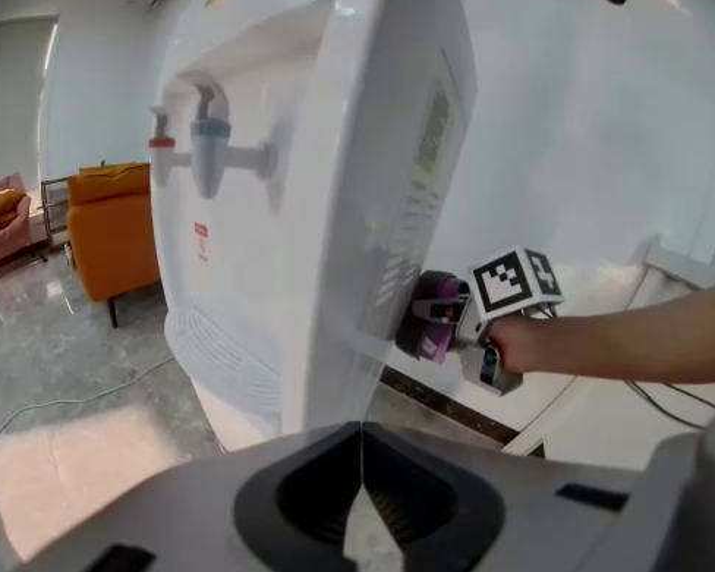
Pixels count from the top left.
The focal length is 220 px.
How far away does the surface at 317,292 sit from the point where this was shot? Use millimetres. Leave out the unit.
117
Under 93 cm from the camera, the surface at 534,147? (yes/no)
Yes
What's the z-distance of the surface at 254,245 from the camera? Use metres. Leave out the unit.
0.186
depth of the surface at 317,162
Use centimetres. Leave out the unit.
9.7
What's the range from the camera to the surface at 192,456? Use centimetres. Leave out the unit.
42.4
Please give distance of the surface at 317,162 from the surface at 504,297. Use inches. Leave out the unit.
7.9
